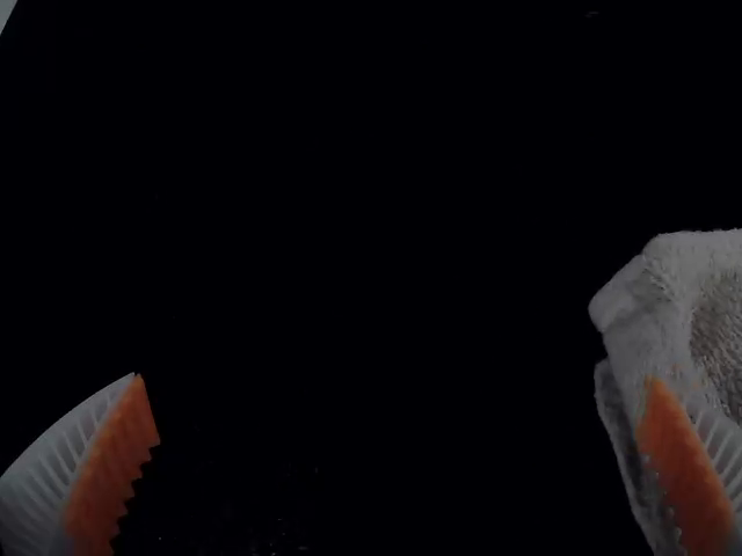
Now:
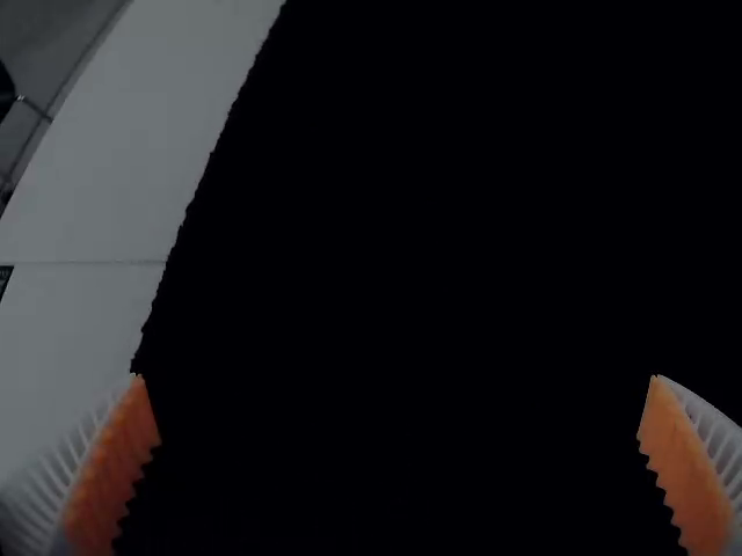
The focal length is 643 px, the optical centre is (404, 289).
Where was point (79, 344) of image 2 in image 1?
out of view
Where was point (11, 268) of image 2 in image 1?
out of view
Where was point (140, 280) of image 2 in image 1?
out of view
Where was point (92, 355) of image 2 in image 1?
out of view
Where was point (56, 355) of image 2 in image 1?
out of view
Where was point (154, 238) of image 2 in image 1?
out of view
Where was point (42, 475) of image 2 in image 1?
on the gripper
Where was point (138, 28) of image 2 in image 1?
out of view
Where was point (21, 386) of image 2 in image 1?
out of view
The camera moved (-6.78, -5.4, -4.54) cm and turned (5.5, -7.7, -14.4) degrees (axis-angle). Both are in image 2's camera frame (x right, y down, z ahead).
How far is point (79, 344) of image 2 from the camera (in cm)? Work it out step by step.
Same point in image 1: out of view, so can't triangulate
Estimated depth: about 32.3 cm
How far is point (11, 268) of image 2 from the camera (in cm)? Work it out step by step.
Same point in image 1: out of view, so can't triangulate
Estimated depth: about 36.5 cm
